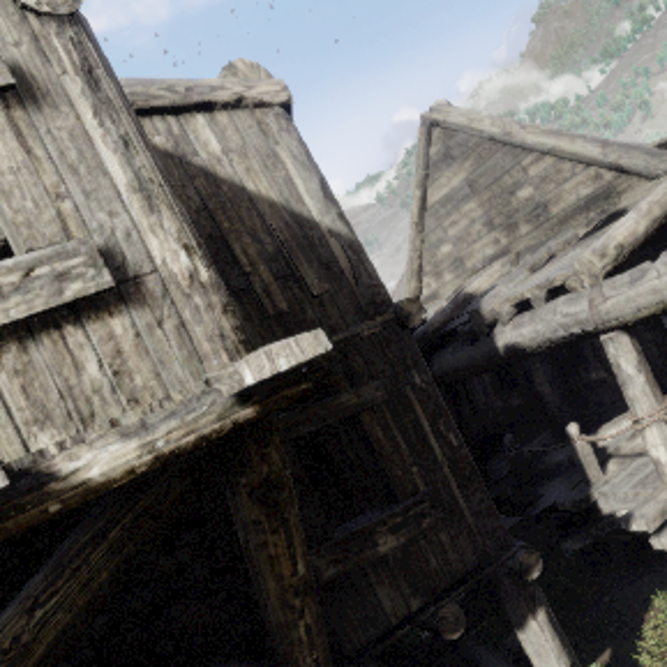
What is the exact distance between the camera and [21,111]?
448 cm

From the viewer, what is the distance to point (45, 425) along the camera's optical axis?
13.7 feet

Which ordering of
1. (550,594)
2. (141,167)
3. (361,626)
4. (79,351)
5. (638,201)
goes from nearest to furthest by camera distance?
(79,351) → (141,167) → (361,626) → (638,201) → (550,594)

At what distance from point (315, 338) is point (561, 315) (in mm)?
5322

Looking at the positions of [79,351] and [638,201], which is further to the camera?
[638,201]

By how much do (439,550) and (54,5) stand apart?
5.52 m

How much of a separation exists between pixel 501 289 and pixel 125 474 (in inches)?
281

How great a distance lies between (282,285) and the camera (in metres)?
7.26

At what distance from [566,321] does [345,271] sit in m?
2.79

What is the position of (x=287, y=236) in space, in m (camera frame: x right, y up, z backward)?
(-0.39, 0.94, -7.31)

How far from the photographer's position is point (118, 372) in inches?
170

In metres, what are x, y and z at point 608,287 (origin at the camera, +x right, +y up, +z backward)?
(3.04, 0.51, -7.72)

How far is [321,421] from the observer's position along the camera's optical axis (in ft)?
23.0

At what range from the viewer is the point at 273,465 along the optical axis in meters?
4.79

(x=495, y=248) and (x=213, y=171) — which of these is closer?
(x=213, y=171)

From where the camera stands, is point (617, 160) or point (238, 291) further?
point (617, 160)

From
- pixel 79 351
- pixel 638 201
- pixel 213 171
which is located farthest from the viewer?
pixel 638 201

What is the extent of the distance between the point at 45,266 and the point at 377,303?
3850mm

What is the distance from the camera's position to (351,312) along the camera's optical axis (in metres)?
7.47

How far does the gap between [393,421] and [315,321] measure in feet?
4.10

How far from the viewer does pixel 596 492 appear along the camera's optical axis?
8.76 meters

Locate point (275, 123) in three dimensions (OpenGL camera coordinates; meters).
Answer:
(-0.52, 2.11, -7.60)

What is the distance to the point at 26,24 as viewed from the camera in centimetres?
461
